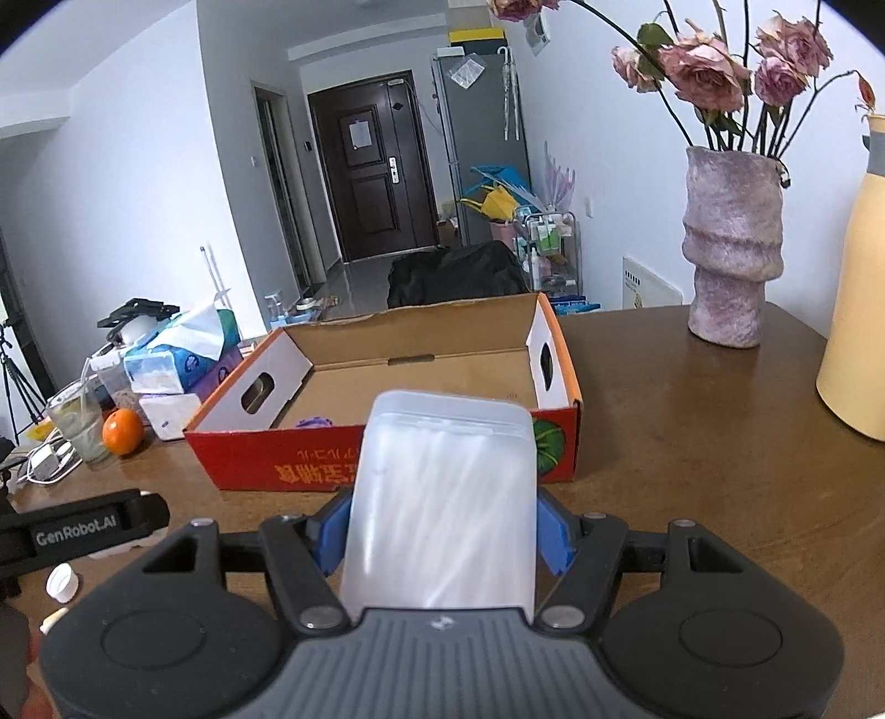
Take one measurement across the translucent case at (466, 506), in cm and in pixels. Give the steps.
Actual span ≈ 5.4 cm
Edges: (351, 505), (537, 508)
Apparent span = sqrt((537 - 351)^2 + (508 - 505)^2) = 186 px
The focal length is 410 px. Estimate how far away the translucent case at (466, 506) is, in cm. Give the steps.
Distance from the camera = focal length * actual span / apparent span = 410 * 5.4 / 186 = 11.9 cm
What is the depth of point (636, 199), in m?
1.113
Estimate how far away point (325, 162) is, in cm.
388.6
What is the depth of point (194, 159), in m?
1.958
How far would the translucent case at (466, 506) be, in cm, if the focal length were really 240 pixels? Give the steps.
Distance from the camera = focal length * actual span / apparent span = 240 * 5.4 / 186 = 7.0 cm
